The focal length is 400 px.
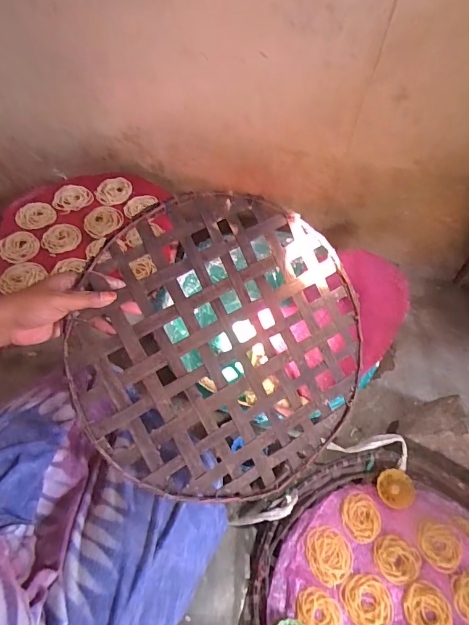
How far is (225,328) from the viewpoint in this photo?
0.529 m

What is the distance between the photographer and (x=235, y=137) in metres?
0.840

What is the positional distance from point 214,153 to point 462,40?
18.84 inches

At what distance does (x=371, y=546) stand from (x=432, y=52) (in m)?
0.832

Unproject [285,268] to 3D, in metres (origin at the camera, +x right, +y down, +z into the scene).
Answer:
(0.068, -0.059, 0.540)

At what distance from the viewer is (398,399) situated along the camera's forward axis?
869 millimetres

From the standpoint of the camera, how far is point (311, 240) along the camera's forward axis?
0.557m

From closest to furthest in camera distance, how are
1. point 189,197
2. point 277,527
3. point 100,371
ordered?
1. point 100,371
2. point 189,197
3. point 277,527

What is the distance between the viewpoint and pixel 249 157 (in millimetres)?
869

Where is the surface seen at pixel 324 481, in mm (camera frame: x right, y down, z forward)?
(156, 294, 701)

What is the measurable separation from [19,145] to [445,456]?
1042 mm

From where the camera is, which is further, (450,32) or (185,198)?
(450,32)

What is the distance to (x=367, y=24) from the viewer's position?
61.9cm

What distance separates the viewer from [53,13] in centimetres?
66.5

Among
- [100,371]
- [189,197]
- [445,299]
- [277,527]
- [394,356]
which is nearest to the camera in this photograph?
[100,371]

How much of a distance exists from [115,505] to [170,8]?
0.751 m

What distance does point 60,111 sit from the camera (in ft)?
2.661

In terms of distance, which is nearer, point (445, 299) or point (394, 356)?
point (394, 356)

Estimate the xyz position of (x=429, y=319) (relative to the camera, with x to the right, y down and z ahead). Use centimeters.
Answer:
(48.6, 1.8, 100.5)

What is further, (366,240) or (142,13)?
(366,240)

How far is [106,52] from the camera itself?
72.8 cm

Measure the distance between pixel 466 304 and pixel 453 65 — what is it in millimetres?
560

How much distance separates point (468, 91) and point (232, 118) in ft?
1.417
